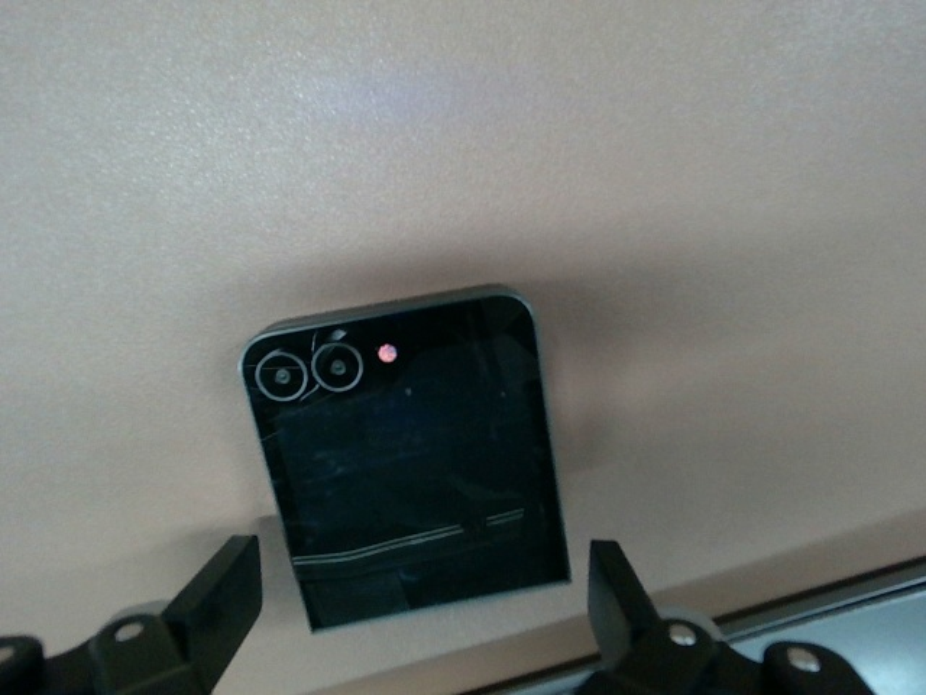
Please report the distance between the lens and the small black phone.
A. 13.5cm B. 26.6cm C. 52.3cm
A
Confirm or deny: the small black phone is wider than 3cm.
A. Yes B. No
A
